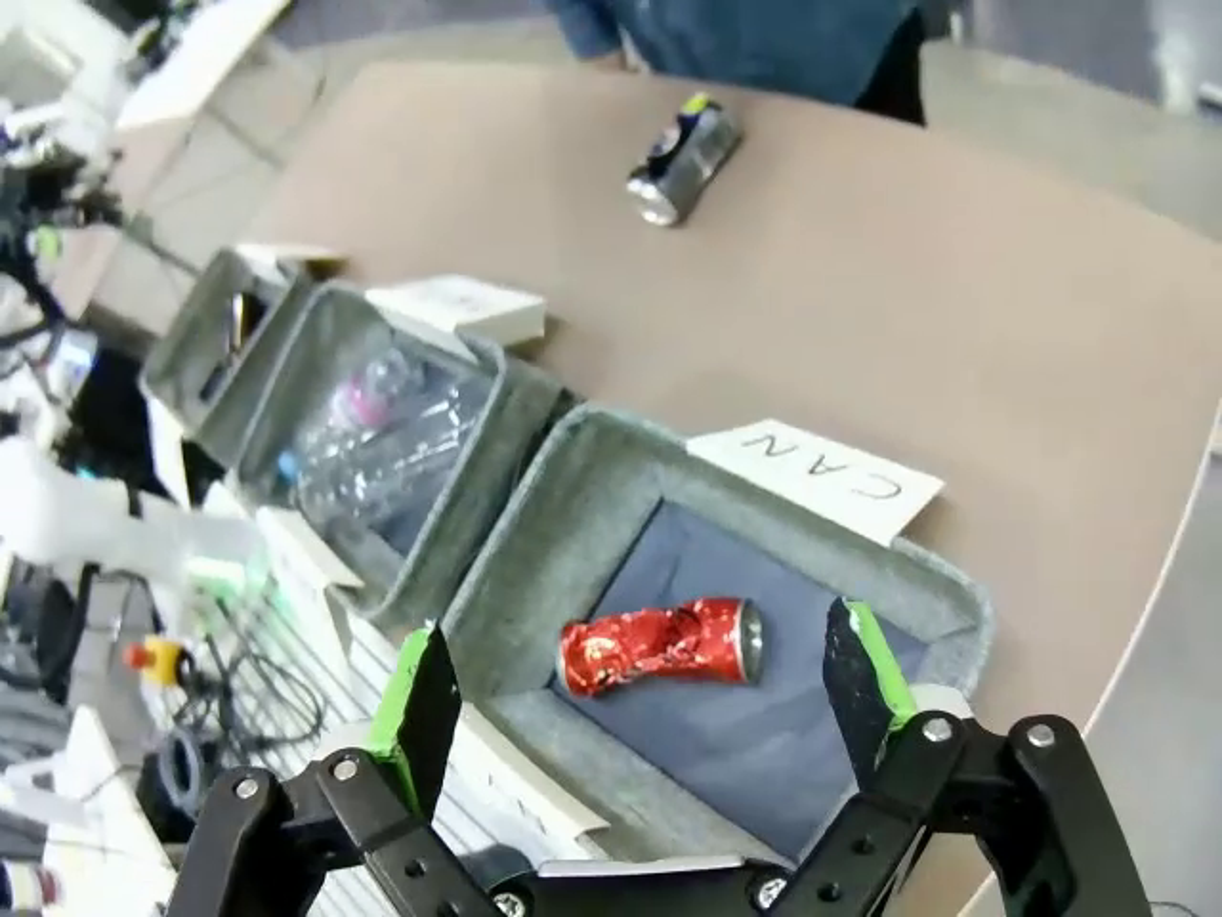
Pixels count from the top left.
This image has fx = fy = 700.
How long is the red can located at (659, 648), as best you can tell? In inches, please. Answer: ~5.0 inches.
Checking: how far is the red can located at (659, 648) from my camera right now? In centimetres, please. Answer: ~41.9 centimetres.
